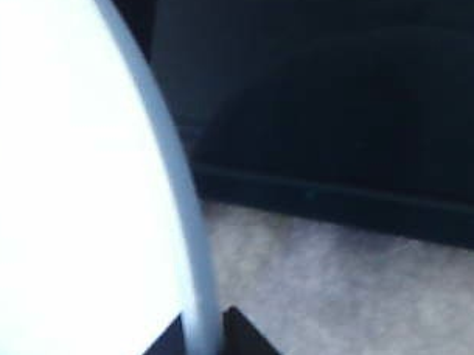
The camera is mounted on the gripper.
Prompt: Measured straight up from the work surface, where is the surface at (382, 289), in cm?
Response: around 0.0 centimetres

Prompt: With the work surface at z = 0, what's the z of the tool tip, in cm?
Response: around 8.7 centimetres

